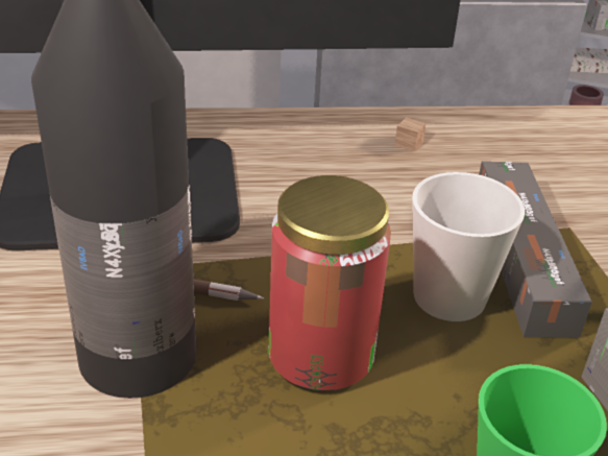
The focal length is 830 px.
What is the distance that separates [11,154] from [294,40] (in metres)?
0.31

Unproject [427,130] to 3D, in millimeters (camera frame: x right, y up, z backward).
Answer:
(137, 108, -921)

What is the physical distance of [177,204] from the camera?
521 millimetres

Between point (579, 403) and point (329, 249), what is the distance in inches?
7.27

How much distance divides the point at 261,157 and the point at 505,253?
31.6cm

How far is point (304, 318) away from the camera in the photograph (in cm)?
56.1

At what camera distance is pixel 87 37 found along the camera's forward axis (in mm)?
448

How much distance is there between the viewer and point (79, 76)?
45.1 centimetres

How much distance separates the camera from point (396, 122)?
0.93m

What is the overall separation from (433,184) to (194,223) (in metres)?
0.22

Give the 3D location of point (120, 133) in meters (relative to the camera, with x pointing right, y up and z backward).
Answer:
(-0.103, 0.053, -0.464)

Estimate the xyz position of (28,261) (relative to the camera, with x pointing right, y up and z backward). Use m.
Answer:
(-0.235, -0.029, -0.710)

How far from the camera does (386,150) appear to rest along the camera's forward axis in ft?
2.90

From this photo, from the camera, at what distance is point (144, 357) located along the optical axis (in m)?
0.57

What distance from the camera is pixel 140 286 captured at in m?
0.53

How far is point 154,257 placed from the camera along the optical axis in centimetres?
52.6
